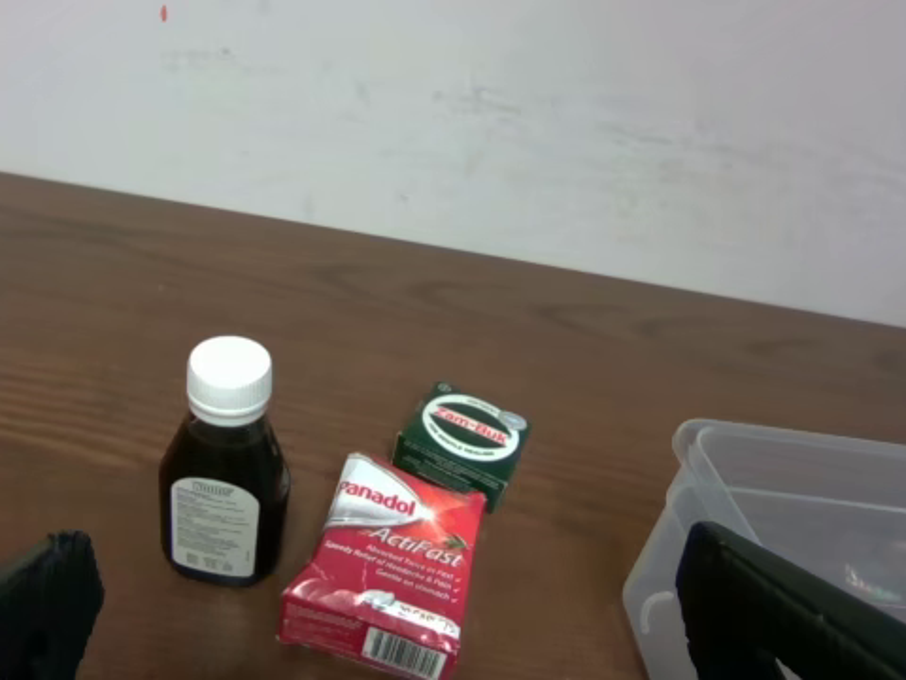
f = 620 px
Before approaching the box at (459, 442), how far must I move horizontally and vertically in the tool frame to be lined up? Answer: 0.046 m to the right, then 0.123 m down
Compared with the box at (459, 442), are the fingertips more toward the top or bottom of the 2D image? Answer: bottom
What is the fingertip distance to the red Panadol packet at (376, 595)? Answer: 0.156 m
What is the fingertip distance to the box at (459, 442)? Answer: 0.241 m
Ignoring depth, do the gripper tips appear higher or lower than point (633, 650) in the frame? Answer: higher
